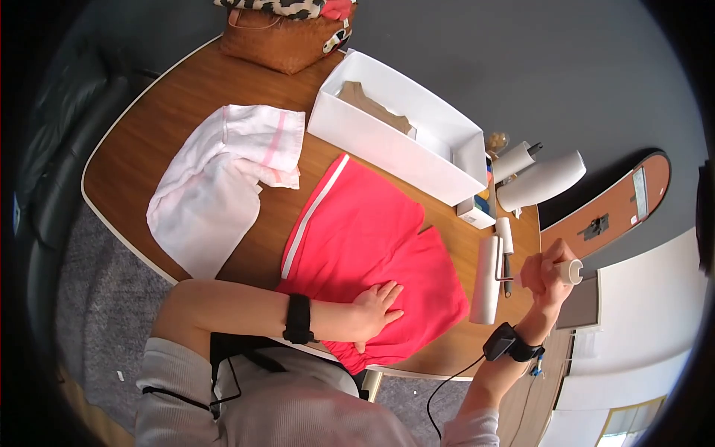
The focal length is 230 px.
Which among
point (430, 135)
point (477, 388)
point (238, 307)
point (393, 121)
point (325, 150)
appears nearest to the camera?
point (238, 307)

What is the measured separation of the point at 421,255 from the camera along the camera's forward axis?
425 mm

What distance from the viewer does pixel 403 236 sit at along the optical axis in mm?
424

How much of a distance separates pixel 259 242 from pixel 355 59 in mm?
435

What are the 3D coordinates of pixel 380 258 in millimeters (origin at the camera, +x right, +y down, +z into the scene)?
(27, 68, 388)

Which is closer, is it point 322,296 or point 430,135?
point 322,296

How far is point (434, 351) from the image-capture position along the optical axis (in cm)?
38.0

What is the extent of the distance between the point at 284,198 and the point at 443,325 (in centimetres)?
37.9

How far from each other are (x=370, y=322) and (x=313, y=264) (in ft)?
0.428

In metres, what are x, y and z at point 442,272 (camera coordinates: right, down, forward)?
(0.156, 0.110, 0.436)

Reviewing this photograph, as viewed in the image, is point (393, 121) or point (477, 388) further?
point (393, 121)

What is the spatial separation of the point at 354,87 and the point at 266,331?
0.522m

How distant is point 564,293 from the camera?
0.520 ft

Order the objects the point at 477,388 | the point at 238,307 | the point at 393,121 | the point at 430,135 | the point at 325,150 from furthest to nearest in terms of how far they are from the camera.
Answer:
the point at 430,135, the point at 393,121, the point at 325,150, the point at 477,388, the point at 238,307

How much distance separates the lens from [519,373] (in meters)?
0.235

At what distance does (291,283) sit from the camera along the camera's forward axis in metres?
0.314

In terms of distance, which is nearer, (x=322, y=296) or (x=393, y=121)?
(x=322, y=296)

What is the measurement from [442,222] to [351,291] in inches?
10.18

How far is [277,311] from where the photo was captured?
21.8 centimetres

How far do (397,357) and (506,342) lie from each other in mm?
187

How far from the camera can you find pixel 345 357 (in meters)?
0.303

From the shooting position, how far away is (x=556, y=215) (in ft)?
2.515

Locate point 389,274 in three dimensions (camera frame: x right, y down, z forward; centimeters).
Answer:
(4.1, 9.7, 38.8)
